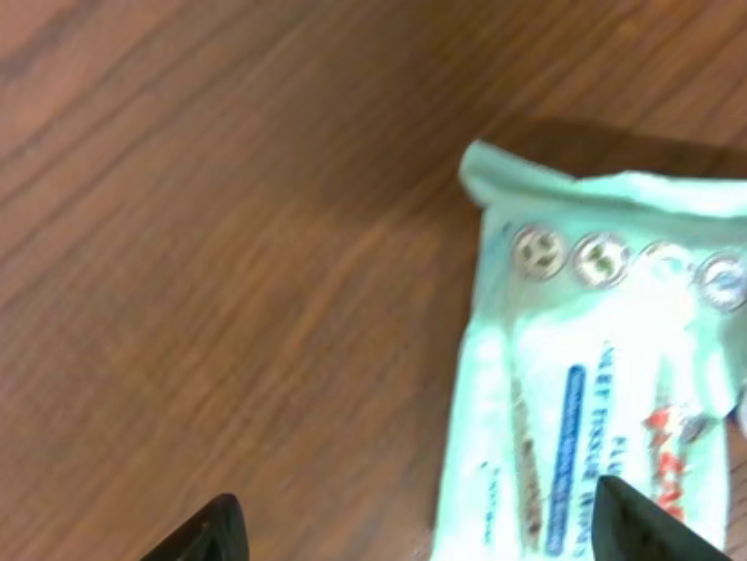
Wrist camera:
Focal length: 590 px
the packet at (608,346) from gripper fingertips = 0.080 meters.
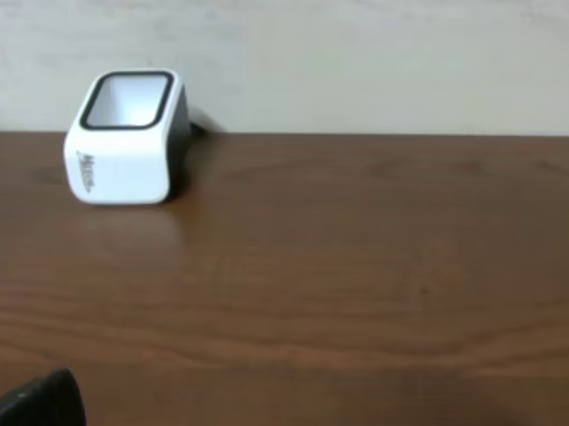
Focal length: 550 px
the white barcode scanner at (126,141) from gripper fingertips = 0.416 meters.
